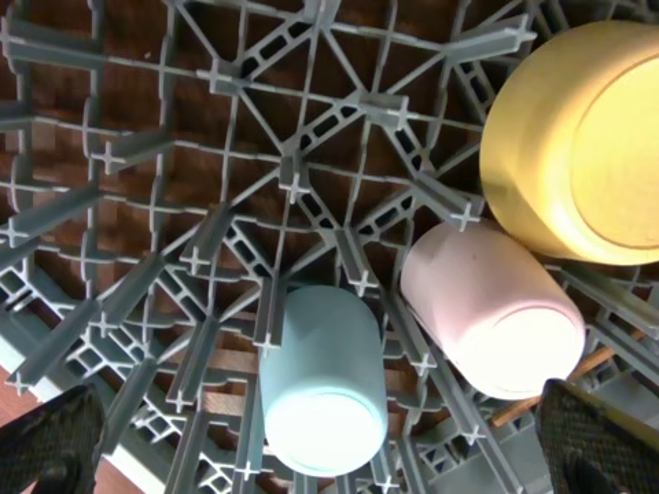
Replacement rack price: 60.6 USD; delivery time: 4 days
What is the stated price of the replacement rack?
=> 60.6 USD
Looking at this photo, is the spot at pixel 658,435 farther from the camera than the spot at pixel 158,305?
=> No.
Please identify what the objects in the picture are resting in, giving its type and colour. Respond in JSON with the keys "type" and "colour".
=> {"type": "dish rack", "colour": "grey"}
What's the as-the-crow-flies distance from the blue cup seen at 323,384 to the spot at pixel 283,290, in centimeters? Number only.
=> 6.5
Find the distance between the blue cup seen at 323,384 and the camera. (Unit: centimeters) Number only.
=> 19.6
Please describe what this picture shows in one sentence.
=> The picture shows a yellow, a pink and a light blue cup-like item placed upside down among the tines of a grey dish rack, with dark gripper fingers visible at the lower edges.
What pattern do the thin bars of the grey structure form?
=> The thin bars form an open, grid-like lattice.
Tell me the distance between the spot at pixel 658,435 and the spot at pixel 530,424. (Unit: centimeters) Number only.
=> 28.7
